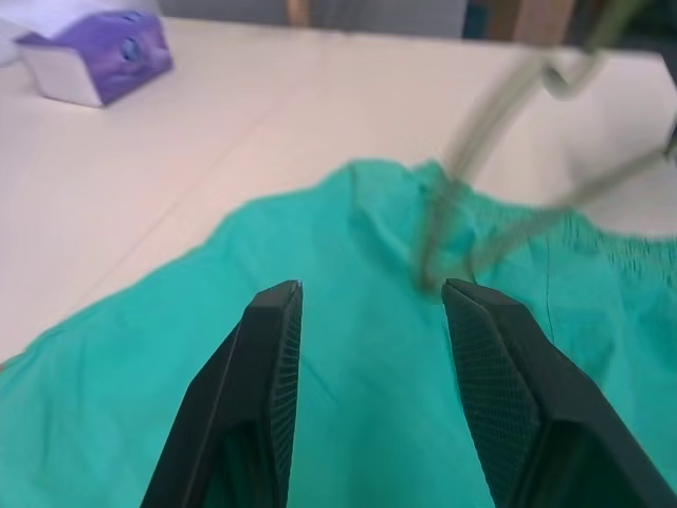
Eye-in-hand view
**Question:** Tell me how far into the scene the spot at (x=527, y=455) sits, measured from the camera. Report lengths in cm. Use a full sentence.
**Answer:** The spot at (x=527, y=455) sits 6.2 centimetres from the camera.

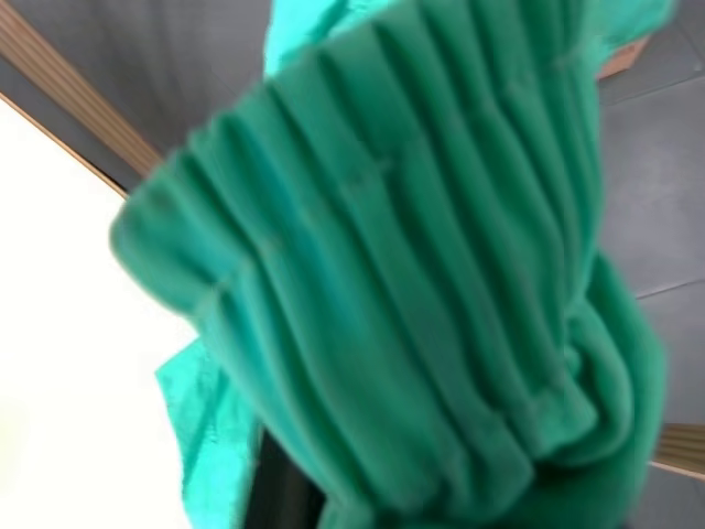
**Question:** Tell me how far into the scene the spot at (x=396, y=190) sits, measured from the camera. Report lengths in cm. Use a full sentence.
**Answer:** The spot at (x=396, y=190) sits 6.6 centimetres from the camera.

